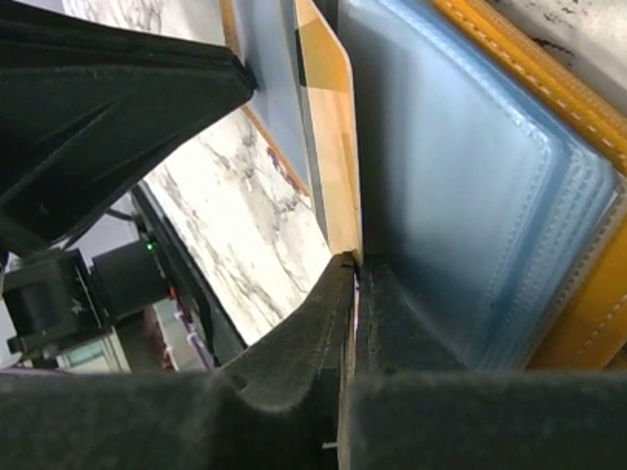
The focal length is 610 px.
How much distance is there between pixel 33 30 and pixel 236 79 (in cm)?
5.6

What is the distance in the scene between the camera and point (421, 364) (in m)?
0.081

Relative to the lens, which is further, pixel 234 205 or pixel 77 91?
pixel 234 205

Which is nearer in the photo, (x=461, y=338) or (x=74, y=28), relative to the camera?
(x=461, y=338)

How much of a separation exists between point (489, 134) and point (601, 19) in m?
0.023

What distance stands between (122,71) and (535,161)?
129mm

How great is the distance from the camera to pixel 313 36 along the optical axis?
12.7 centimetres

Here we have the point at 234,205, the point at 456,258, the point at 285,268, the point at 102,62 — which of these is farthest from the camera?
the point at 234,205

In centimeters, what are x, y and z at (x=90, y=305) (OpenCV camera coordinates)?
(-19.0, 6.0, 55.1)

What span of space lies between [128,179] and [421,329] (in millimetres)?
130

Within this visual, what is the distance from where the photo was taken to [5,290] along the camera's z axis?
1.685 ft

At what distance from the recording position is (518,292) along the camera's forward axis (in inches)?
3.96

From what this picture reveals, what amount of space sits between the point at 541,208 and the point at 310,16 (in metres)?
0.066

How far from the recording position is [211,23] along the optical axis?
230 mm

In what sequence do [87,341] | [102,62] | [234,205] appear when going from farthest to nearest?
[87,341], [234,205], [102,62]

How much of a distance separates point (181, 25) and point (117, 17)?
0.150m

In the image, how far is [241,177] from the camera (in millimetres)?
276

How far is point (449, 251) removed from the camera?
115 mm

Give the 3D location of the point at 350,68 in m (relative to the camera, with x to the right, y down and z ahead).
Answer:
(0.007, -0.032, 0.113)

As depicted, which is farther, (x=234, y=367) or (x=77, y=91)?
(x=77, y=91)

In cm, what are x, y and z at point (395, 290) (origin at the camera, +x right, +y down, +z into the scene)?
(1.6, 1.1, 11.7)

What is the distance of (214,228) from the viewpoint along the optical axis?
0.373 m

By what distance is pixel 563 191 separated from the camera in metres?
0.082
